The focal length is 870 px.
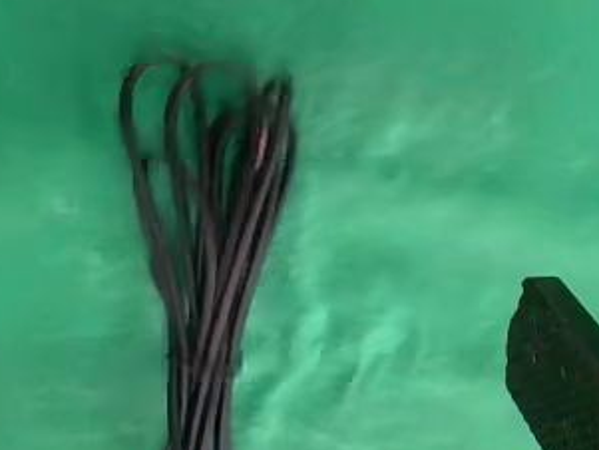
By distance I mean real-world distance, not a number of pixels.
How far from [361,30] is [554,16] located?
0.049 metres

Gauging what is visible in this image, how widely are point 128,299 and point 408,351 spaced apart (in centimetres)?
7.7

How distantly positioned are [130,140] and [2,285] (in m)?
0.046

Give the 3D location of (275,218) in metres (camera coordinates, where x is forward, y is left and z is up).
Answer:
(0.212, 0.006, 0.002)

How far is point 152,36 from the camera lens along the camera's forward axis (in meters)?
0.195

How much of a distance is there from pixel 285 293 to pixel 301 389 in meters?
0.028

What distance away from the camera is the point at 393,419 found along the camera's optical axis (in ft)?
0.793

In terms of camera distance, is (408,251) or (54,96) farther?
(408,251)

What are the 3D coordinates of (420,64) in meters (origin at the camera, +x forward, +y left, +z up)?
(0.216, -0.028, 0.038)

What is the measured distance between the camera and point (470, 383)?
24.6cm

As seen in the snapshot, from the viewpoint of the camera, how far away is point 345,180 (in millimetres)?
218

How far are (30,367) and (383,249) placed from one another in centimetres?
9.4

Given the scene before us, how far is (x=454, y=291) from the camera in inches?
9.29

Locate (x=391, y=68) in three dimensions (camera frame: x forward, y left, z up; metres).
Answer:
(0.214, -0.021, 0.037)

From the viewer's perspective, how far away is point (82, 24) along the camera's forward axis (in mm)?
190

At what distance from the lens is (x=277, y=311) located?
223 millimetres

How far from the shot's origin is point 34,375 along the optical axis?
20.9cm

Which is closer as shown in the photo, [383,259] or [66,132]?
[66,132]

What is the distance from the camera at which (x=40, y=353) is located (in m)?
0.208

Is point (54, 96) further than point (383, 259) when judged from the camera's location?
No
